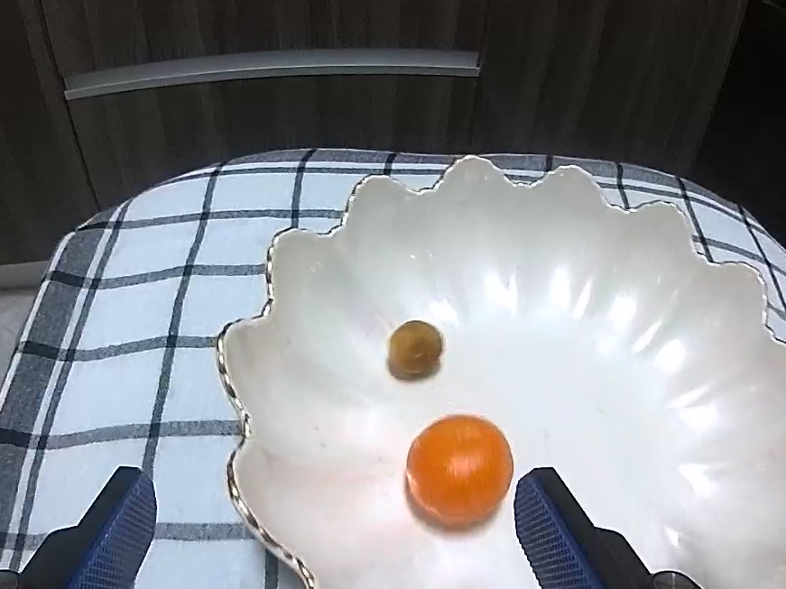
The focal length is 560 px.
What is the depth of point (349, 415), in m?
0.26
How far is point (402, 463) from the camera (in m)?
0.25
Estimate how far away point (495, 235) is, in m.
0.30
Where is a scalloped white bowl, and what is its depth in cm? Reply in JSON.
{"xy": [624, 363], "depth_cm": 27.8}
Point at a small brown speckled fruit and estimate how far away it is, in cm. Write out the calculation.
Location: (413, 351)
Edge pixels: (415, 320), (415, 379)
Size in pixels = 379 - 320 = 59 px
True size ≈ 2.9 cm
Distance from the camera = focal length · true size / size in pixels = 560 · 2.9 / 59 = 27.5 cm
